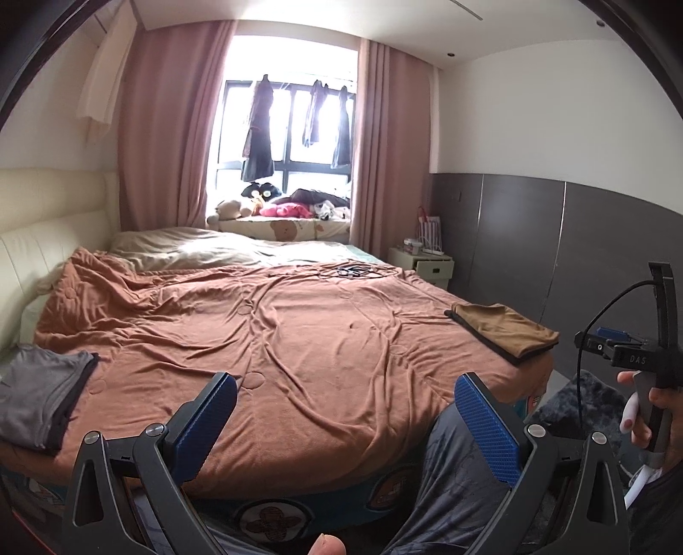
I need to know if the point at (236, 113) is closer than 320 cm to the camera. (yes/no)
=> Yes
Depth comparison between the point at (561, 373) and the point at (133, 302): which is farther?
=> The point at (561, 373)
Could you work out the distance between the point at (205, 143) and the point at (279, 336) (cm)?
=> 161.4 cm
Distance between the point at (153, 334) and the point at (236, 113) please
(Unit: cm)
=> 229.9 cm
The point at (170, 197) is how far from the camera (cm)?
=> 149.5 cm
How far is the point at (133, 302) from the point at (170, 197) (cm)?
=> 113.3 cm
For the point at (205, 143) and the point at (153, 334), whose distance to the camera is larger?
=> The point at (205, 143)
